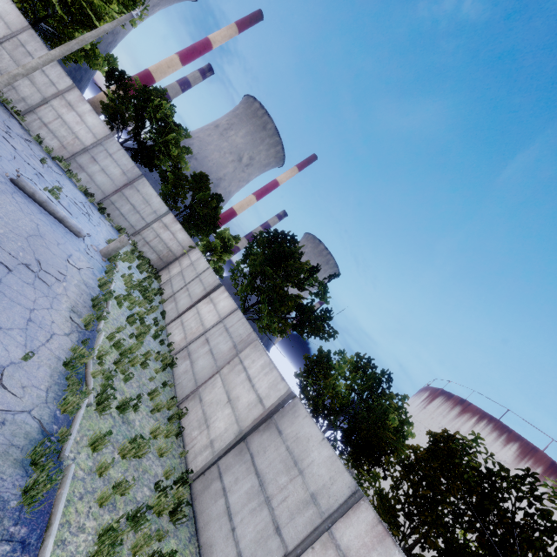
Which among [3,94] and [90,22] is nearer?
[3,94]

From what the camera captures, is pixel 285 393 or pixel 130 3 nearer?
pixel 285 393

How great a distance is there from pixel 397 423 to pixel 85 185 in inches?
888

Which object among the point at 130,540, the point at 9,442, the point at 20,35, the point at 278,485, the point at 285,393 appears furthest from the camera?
the point at 20,35

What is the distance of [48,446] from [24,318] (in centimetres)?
331

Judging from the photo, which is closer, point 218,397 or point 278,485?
point 278,485

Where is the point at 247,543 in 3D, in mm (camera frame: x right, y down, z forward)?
(-661, 5672, 5961)

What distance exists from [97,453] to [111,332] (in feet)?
13.6

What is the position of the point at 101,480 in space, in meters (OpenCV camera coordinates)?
(-3.34, 3.82, 5.25)

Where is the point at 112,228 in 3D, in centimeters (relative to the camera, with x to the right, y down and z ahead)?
(-1122, -339, 1884)

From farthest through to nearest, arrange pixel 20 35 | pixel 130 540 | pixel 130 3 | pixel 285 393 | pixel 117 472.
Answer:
pixel 130 3
pixel 20 35
pixel 285 393
pixel 117 472
pixel 130 540

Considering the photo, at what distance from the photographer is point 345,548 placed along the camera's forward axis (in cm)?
520

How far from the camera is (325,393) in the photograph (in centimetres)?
1318

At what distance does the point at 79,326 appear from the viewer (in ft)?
25.5

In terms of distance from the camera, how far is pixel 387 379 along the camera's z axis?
13906 mm

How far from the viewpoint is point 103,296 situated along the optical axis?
31.4ft

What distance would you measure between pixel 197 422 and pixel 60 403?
14.4 feet

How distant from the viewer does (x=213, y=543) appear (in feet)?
20.5

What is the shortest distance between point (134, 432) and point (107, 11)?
23.7 metres

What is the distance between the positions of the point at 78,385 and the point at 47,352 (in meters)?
1.10

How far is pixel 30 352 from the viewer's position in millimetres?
5520

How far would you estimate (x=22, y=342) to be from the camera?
18.8ft

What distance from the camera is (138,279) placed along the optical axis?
15789mm
